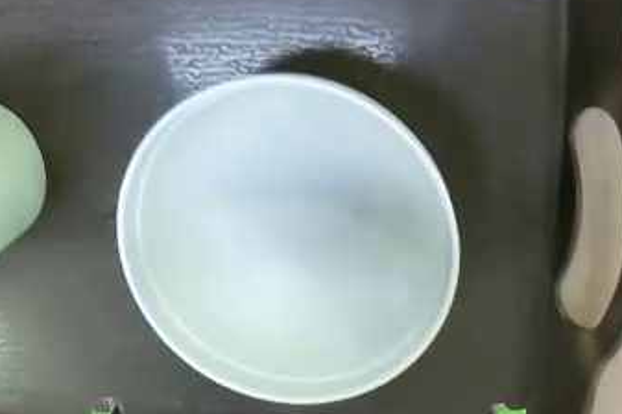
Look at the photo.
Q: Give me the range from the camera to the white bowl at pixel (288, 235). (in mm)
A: 264 millimeters.
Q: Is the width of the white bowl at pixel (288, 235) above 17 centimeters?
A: nope
